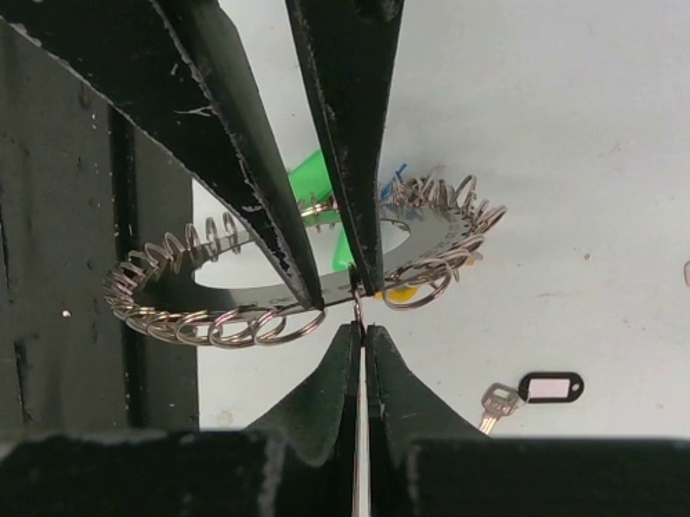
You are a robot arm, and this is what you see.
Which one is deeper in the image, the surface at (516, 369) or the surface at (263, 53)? the surface at (516, 369)
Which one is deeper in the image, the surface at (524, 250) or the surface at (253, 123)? the surface at (524, 250)
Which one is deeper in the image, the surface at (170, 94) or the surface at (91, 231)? the surface at (91, 231)
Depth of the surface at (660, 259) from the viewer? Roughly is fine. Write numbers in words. thirty-five centimetres
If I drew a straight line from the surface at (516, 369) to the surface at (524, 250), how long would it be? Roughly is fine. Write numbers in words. eight centimetres
